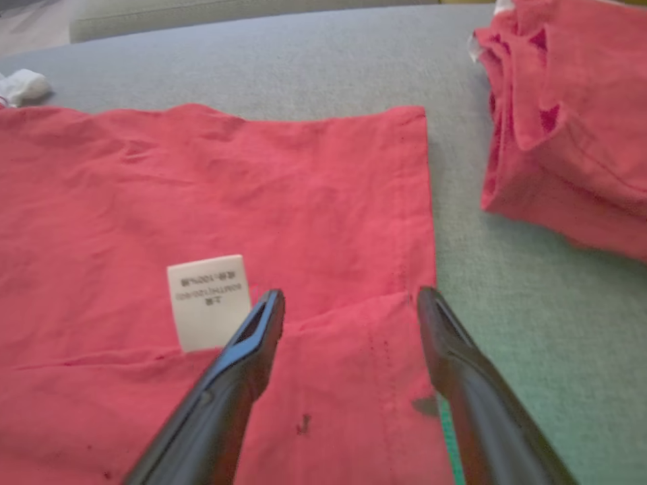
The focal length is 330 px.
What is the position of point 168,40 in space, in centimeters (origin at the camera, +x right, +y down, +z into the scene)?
(-13.1, -17.1, 29.9)

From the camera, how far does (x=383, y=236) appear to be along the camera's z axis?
0.145 m

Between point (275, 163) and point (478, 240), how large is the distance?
0.342ft

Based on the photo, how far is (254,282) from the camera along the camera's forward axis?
0.140m

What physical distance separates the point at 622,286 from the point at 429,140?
11.3cm

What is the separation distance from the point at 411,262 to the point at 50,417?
0.471 feet

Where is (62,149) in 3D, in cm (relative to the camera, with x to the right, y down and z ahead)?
(-14.5, -5.2, 19.3)

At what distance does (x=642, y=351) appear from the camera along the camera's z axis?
11.3cm

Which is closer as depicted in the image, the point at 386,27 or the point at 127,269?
the point at 127,269

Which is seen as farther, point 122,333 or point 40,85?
point 40,85

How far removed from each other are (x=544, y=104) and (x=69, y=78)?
0.334 meters

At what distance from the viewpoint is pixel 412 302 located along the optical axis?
0.123m

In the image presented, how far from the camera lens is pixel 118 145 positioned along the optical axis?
0.607 feet

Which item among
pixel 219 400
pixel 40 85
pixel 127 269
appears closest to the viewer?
pixel 219 400

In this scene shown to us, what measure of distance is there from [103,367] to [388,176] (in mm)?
142

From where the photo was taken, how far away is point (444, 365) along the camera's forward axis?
0.075 m

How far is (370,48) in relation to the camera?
0.811 feet

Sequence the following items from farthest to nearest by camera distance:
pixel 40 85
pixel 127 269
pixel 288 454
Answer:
1. pixel 40 85
2. pixel 127 269
3. pixel 288 454

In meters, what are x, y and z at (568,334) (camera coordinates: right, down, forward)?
(0.096, 0.036, 0.120)

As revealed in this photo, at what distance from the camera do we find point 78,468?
10.6cm

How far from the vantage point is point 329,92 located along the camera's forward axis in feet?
0.714

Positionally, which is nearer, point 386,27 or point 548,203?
point 548,203

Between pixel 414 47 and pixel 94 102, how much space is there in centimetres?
23.0
